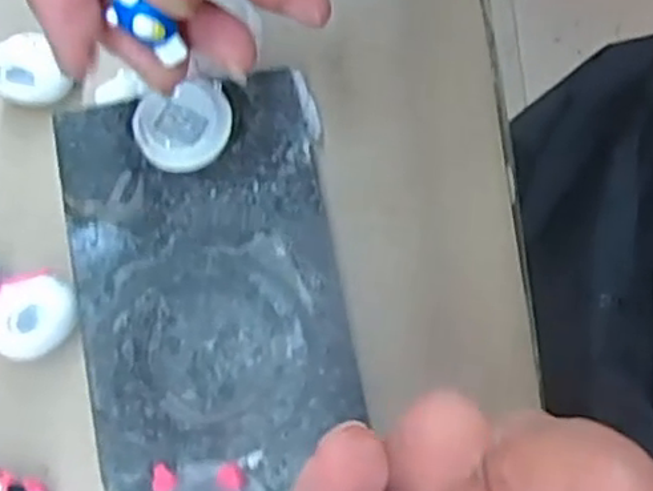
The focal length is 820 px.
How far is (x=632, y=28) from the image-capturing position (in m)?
1.03

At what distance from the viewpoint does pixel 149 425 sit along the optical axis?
0.23 m

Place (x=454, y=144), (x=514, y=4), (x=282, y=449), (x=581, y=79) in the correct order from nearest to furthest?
1. (x=282, y=449)
2. (x=454, y=144)
3. (x=581, y=79)
4. (x=514, y=4)

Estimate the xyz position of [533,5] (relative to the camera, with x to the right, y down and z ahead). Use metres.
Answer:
(0.266, -0.307, 1.032)

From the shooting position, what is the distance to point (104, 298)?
241mm

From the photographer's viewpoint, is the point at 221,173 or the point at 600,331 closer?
the point at 221,173

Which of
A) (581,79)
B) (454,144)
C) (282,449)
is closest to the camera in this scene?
(282,449)

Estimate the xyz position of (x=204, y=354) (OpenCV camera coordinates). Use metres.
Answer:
(-0.034, 0.031, 0.235)

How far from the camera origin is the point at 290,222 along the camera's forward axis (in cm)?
24.2

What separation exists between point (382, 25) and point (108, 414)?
15.5cm

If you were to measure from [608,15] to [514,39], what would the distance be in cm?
13.3

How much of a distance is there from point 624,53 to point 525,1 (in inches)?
26.21

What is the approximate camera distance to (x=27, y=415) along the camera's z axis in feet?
0.84

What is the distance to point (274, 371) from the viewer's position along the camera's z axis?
9.15 inches

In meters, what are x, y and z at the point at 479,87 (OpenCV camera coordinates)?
(0.053, -0.055, 0.280)

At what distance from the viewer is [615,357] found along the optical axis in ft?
0.90

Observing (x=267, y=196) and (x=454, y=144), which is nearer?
(x=267, y=196)

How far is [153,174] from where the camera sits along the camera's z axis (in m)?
0.25

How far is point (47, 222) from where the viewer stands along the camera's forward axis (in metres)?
0.27

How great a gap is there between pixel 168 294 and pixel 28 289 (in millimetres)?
40

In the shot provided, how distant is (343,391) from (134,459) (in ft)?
0.19

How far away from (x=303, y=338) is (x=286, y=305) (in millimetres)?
11

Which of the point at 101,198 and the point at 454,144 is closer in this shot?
the point at 101,198
